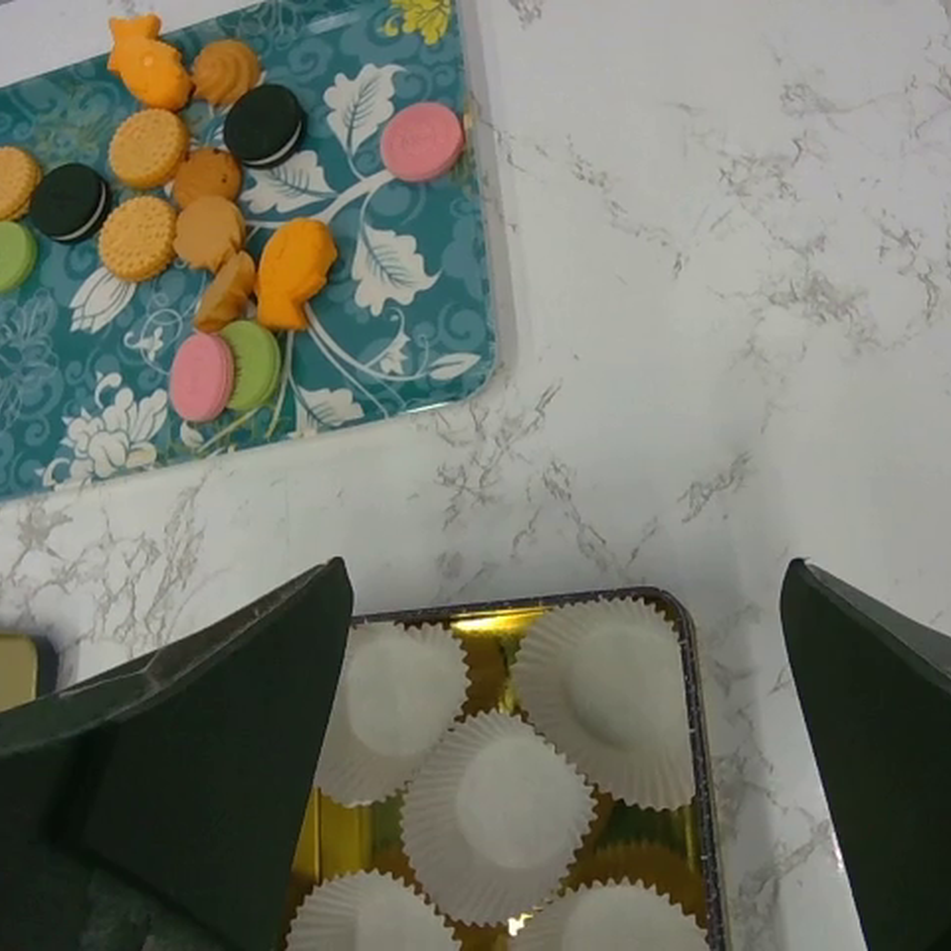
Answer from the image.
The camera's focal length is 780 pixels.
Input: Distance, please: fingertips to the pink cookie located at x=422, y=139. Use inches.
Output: 12.6
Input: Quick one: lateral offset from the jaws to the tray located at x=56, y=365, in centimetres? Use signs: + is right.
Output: -28.0
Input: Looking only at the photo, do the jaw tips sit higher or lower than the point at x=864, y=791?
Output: Higher.
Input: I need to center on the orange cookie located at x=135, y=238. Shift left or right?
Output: left
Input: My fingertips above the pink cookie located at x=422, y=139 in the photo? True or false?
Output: False.
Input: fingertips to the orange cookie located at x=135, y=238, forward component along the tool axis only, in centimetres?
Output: 28.8
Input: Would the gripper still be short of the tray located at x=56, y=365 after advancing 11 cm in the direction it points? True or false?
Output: True.
